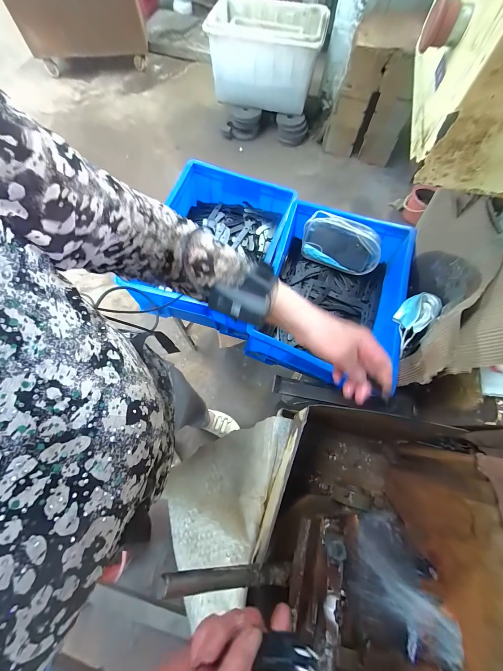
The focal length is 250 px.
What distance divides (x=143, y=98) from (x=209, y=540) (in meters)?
2.954

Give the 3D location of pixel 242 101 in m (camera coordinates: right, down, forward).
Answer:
(-0.067, -1.700, 1.831)

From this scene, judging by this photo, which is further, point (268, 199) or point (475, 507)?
point (268, 199)

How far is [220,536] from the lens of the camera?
1.391ft

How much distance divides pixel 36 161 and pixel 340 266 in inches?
25.83

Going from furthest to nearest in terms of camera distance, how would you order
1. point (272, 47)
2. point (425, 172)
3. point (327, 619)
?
point (272, 47) → point (327, 619) → point (425, 172)

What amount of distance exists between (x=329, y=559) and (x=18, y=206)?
1.559 feet

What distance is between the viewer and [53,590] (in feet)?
0.464

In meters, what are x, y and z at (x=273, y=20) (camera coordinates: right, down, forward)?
(0.138, -2.003, 1.602)

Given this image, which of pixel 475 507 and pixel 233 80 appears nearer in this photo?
pixel 475 507

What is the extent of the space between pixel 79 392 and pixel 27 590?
104 millimetres

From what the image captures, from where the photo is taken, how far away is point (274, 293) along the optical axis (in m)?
0.313

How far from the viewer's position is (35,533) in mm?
139

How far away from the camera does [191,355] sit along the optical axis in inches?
51.67

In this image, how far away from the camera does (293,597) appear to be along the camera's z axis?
30.2 centimetres

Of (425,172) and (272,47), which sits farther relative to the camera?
(272,47)

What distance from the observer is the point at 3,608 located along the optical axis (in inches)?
5.04

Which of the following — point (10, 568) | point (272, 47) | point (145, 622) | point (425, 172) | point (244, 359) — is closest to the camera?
point (10, 568)

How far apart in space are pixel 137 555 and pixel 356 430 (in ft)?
3.654

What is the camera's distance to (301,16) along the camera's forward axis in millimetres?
1813

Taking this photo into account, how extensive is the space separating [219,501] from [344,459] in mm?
264

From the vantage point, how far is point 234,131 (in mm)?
1981

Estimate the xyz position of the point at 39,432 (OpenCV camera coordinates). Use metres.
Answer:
(-0.121, 0.056, 0.144)
